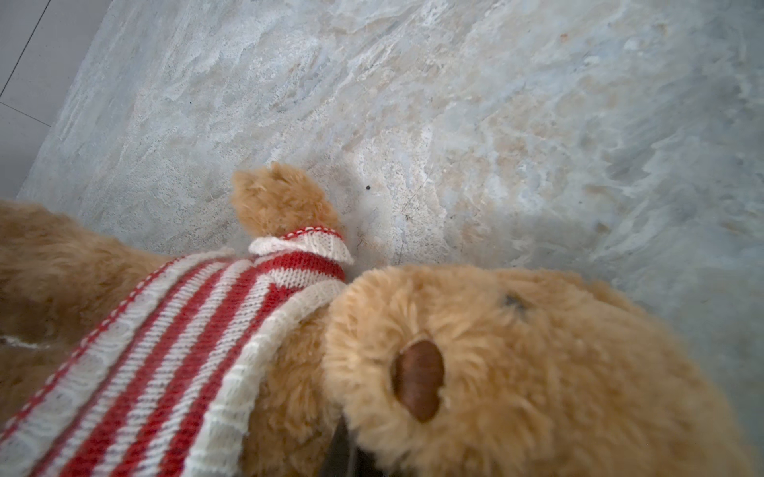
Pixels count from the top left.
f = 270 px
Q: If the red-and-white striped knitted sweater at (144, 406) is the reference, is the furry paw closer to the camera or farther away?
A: Farther
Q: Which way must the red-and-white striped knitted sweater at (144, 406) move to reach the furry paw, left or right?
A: Right
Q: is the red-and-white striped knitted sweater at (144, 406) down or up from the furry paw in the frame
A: Down
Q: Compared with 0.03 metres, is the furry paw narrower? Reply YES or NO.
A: NO
